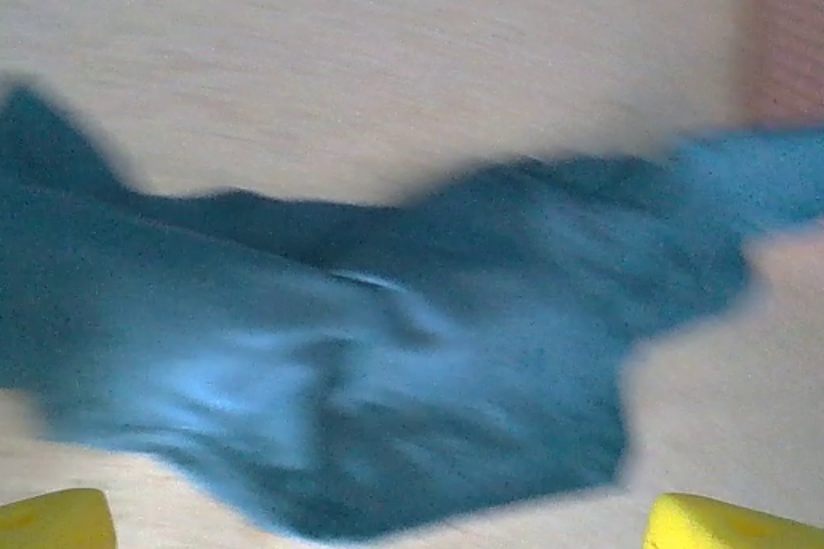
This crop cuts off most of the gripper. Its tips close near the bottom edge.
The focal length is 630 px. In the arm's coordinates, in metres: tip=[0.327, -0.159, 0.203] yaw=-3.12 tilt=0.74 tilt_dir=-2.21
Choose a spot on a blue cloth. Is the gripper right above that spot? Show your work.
Blue cloth: pixel (359, 372)
Where the gripper would land: (155, 414)
Error right in the picture ≈ 0.092 m
Error up in the picture ≈ 0.017 m
Picture right, in the arm's axes = (cos(yaw), sin(yaw)) = (cos(-3.12), sin(-3.12)) = (-1.000, -0.022)
Picture up, in the arm's axes = (-sin(yaw), cos(yaw)) = (0.022, -1.000)
Move = error right × picture right + error up × picture up = 0.092 × (-1.000, -0.022) + 0.017 × (0.022, -1.000) = (-0.092, -0.019) m
Target = tip + move = (0.327, -0.159) + (-0.092, -0.019) = (0.235, -0.178) m
Length of the move = √((-0.092)² + (-0.019)²) = 0.094 m
Lined up (within 0.02 m)? 0.094 ≥ 0.02, so no
